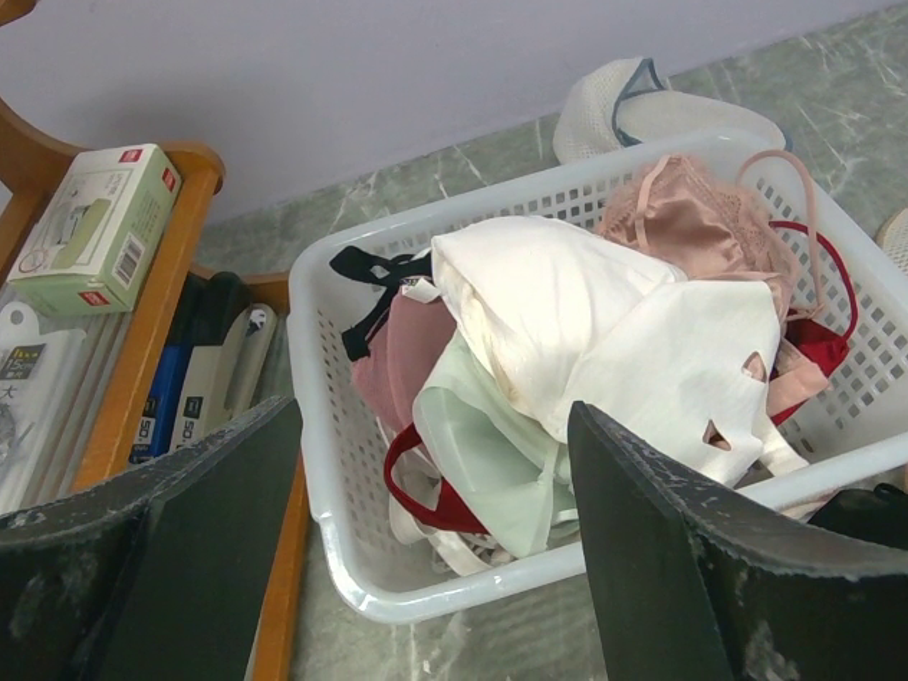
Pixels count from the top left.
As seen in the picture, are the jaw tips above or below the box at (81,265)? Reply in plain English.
The jaw tips appear below the box at (81,265) in the picture.

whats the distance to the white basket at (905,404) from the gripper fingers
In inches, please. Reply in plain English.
Measured at the fingertips, my distance to the white basket at (905,404) is 12.6 inches.

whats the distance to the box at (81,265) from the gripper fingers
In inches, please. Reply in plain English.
Measured at the fingertips, my distance to the box at (81,265) is 10.8 inches.

